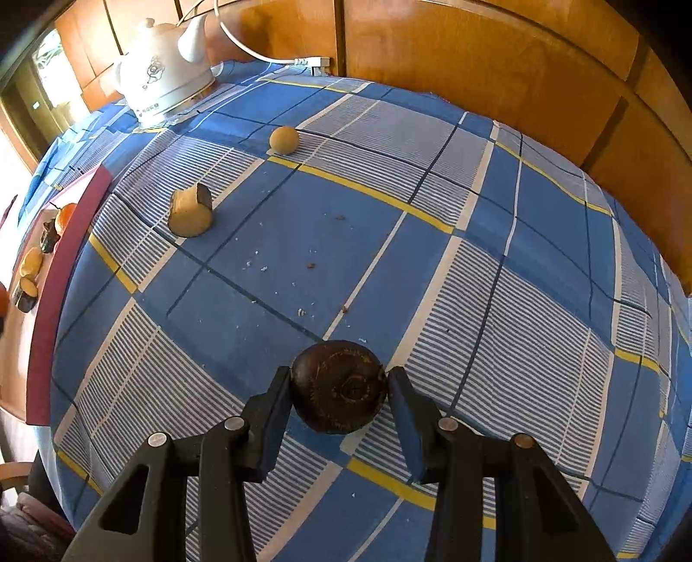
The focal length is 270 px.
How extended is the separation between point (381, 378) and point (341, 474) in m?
0.05

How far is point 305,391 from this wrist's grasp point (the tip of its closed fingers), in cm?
2.9

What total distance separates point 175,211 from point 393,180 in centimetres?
15.9

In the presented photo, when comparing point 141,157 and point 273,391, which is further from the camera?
point 141,157

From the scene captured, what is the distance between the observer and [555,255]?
6.27 inches

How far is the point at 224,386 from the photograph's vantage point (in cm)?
13.1

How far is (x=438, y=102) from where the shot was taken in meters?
0.24

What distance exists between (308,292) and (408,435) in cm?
9.8

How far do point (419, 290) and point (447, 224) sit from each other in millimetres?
58

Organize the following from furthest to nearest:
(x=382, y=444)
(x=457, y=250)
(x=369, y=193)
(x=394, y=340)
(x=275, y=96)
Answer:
(x=275, y=96) > (x=369, y=193) > (x=457, y=250) > (x=394, y=340) > (x=382, y=444)

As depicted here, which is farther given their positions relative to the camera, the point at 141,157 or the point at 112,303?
the point at 141,157

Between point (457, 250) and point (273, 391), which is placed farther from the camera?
point (457, 250)

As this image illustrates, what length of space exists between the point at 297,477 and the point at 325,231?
14.6 cm

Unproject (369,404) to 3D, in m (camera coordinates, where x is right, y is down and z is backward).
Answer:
(0.013, 0.044, -0.108)

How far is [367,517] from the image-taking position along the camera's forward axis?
10.1 centimetres

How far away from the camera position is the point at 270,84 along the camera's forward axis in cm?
27.1

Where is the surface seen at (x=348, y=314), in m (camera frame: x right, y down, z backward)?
(0.004, 0.007, -0.147)

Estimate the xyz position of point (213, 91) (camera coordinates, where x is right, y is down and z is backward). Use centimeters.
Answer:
(-20.5, -33.9, -29.0)

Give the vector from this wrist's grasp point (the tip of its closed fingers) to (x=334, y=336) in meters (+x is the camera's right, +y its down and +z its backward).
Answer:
(-0.004, -0.018, -0.013)

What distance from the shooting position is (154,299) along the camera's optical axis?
0.15m

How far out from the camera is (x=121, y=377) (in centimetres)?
12.8

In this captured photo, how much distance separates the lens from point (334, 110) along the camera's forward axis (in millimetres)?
232

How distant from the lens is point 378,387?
11.1 centimetres

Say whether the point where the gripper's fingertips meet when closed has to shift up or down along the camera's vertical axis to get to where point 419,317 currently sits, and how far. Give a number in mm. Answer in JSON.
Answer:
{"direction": "up", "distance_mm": 28}

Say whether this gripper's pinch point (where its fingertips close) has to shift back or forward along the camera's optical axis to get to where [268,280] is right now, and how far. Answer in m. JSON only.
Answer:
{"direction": "forward", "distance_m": 0.027}

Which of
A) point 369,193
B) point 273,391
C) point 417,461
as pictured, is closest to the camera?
point 417,461

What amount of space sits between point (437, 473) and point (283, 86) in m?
0.41
